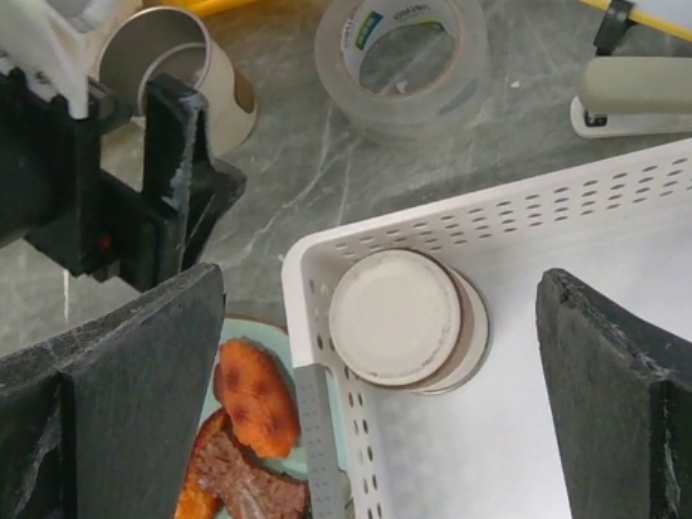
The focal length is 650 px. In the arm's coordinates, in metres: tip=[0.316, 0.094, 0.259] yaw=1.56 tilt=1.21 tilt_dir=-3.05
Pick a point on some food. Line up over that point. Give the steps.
Food: pixel (254, 392)
Going straight down, the gripper lands at: (497, 363)
Gap right in the picture: about -0.138 m
Gap up in the picture: about -0.017 m
Picture right, in the arm's axes = (cos(yaw), sin(yaw)) = (cos(1.56), sin(1.56)) = (0.011, 1.000)
Picture up, in the arm's axes = (-sin(yaw), cos(yaw)) = (-1.000, 0.011)
Move = gap right * picture right + gap up * picture up = -0.138 * (0.011, 1.000) + (-0.017) * (-1.000, 0.011) = (0.015, -0.138) m
Target = tip + move = (0.316, 0.094) + (0.015, -0.138) = (0.331, -0.044) m
Distance to move = sqrt(0.015^2 + (-0.138)^2) = 0.139 m
Lined up to begin with (within 0.02 m)? 0.139 >= 0.02, so no
